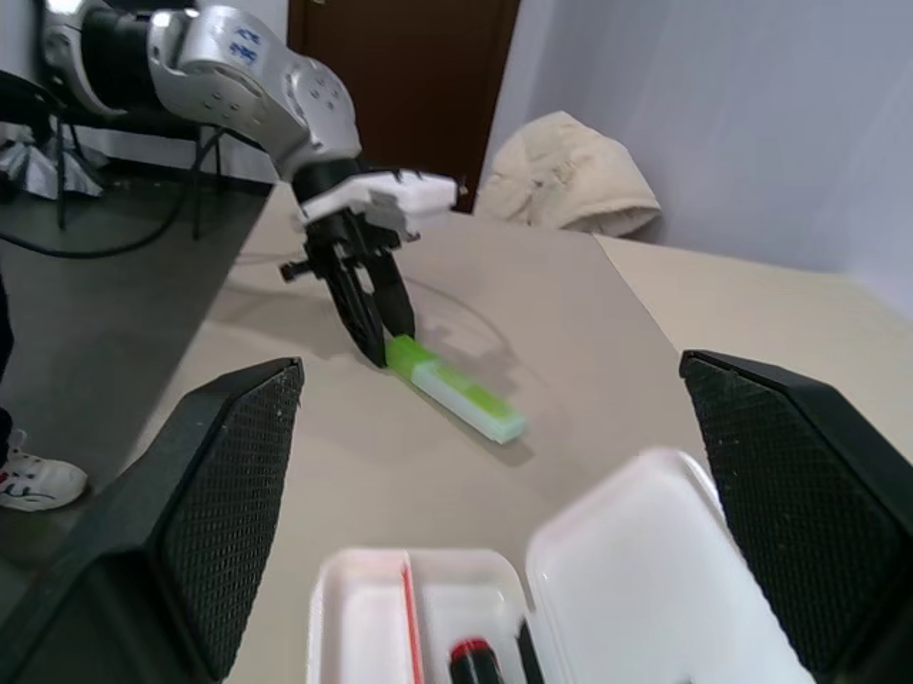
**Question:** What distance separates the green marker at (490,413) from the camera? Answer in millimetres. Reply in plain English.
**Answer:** It's roughly 341mm from the lens.

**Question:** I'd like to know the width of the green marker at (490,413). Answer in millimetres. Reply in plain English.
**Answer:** That'd be about 23mm.

